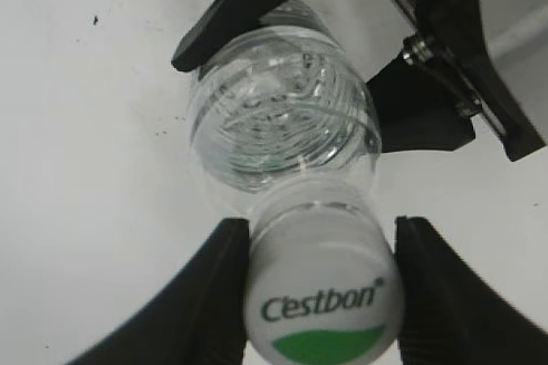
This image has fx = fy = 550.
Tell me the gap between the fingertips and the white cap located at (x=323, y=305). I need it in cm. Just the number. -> 1.9
